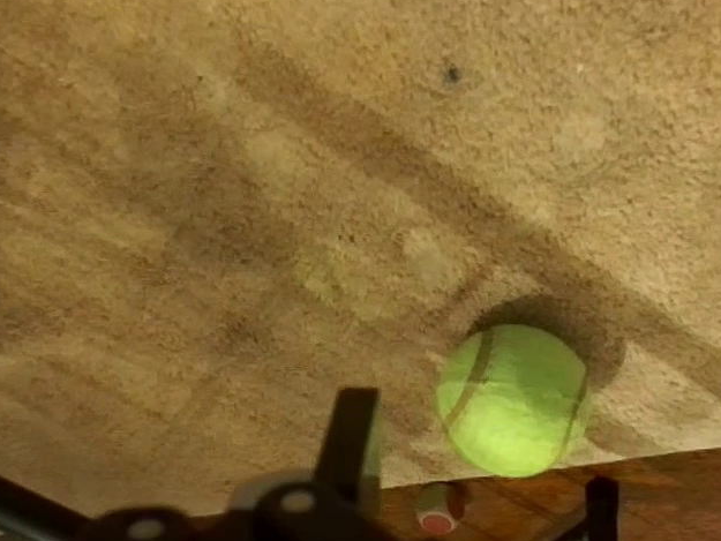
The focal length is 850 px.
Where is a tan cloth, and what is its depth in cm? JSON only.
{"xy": [147, 162], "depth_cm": 33.3}
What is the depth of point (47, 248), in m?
0.371
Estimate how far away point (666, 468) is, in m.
0.414
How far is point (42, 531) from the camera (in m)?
0.261
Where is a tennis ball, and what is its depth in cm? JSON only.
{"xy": [511, 387], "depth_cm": 32.3}
